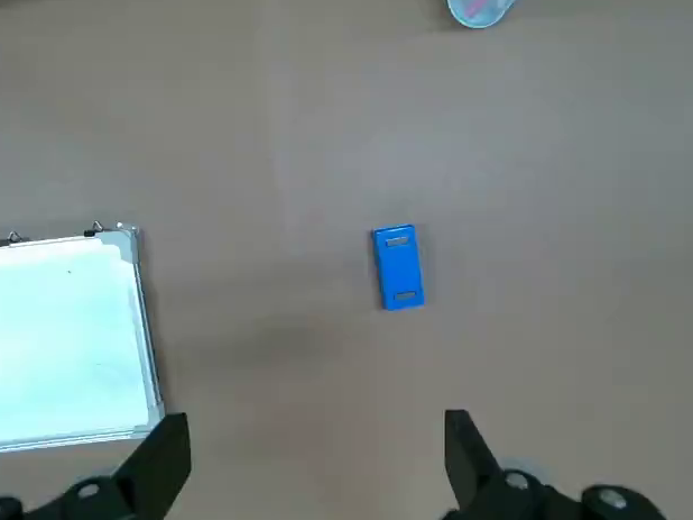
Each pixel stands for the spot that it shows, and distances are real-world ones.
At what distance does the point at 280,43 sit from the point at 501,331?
49.3 cm

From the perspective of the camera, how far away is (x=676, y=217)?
1.945ft

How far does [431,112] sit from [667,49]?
319mm

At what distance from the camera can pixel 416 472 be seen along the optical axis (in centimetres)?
63.2

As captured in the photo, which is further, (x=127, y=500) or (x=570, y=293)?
(x=570, y=293)

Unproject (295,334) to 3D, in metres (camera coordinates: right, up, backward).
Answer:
(-0.072, -0.104, -0.609)

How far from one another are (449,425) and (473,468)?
0.093 feet

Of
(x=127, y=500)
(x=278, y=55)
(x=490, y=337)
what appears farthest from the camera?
(x=490, y=337)

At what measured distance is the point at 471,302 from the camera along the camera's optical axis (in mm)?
605

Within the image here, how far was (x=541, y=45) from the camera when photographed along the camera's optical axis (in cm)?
56.9

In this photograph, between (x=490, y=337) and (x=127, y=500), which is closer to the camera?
(x=127, y=500)

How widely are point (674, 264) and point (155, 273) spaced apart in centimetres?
72.1

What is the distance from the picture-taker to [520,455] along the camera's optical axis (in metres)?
0.629

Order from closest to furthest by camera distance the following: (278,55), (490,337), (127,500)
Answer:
1. (127,500)
2. (278,55)
3. (490,337)

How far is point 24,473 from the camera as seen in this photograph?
630 millimetres

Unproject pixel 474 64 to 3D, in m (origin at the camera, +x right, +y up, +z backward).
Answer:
(0.169, 0.258, -0.571)

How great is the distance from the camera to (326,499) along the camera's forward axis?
0.636m

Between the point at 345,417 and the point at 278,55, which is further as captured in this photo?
the point at 345,417

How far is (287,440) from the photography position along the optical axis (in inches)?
24.66

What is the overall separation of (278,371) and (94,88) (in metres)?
0.456

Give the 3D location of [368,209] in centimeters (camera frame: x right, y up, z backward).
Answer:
(3.0, 6.8, -59.1)

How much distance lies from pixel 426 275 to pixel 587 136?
11.19 inches

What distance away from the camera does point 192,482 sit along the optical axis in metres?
0.632
